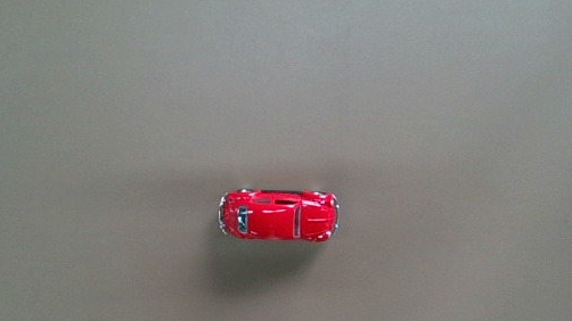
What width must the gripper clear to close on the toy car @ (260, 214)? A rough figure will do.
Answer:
around 5 cm
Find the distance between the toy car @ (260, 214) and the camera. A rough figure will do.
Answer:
around 39 cm
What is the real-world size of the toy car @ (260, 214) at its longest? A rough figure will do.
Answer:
around 11 cm
